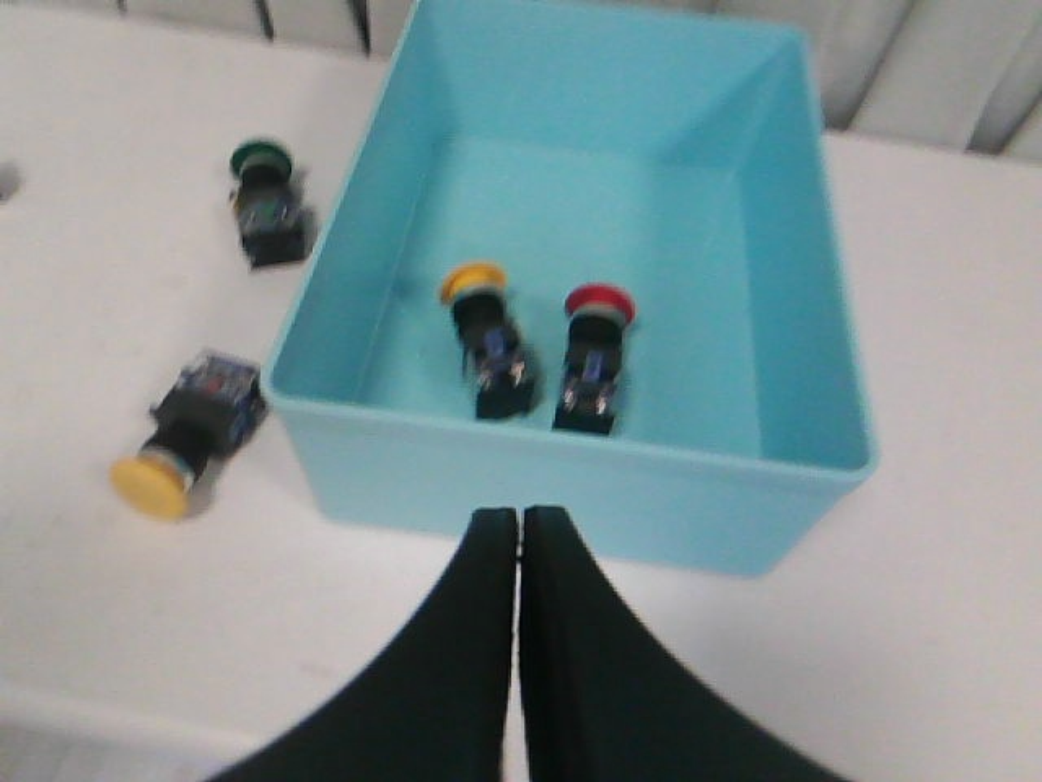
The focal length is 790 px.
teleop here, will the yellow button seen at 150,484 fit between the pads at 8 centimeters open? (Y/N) Y.
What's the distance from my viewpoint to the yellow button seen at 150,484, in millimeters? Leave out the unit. 364
